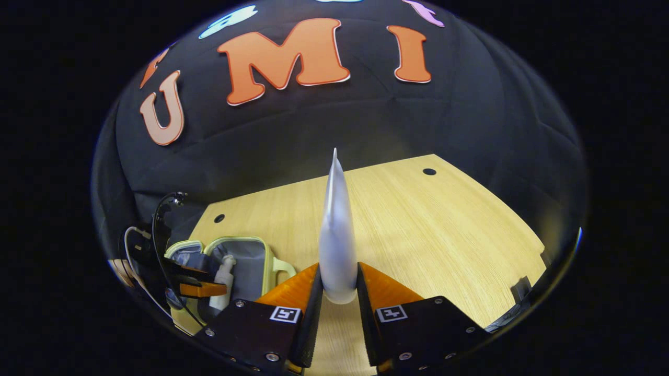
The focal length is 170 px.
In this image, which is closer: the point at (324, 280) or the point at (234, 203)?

The point at (324, 280)

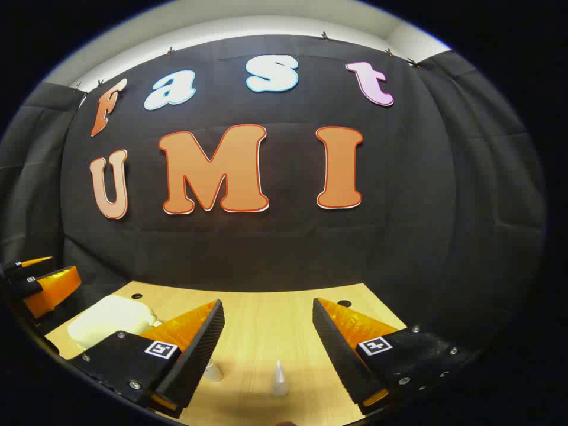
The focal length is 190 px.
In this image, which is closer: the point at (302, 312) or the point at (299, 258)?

The point at (302, 312)

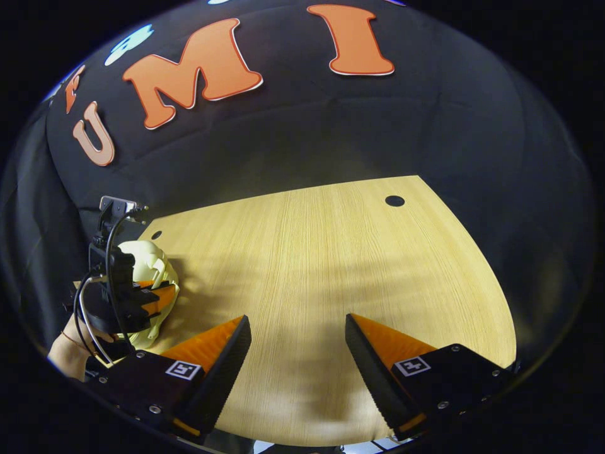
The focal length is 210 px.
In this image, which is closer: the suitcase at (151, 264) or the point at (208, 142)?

The suitcase at (151, 264)

